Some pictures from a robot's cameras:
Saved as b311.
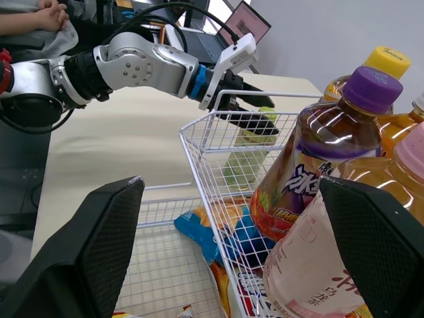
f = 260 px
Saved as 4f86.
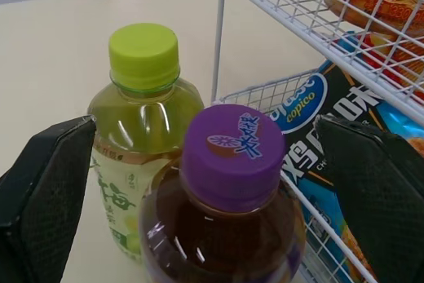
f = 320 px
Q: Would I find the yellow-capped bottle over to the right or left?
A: left
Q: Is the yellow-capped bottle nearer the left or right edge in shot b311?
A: right
